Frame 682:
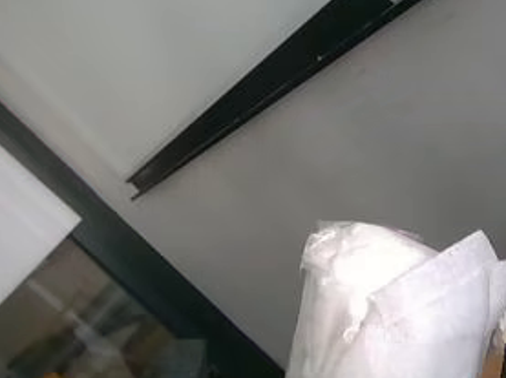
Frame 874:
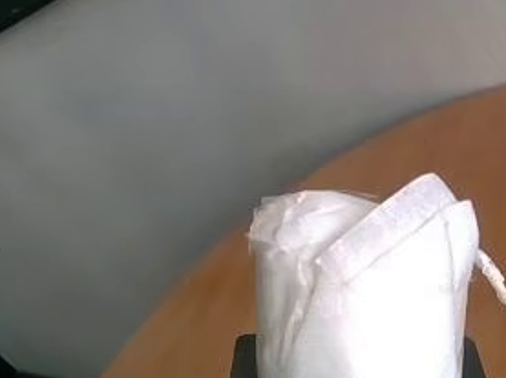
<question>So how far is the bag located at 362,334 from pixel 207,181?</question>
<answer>2.7 ft</answer>
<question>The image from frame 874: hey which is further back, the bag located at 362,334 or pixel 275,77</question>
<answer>pixel 275,77</answer>
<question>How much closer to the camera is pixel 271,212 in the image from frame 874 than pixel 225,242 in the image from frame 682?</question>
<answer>5.4 ft</answer>
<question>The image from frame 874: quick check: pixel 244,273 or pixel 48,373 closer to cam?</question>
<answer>pixel 244,273</answer>
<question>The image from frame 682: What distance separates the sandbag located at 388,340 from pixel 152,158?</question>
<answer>5.1 ft</answer>
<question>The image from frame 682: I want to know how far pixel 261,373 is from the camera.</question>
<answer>7.9 ft</answer>
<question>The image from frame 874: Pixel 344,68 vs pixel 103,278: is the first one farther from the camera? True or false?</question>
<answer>false</answer>
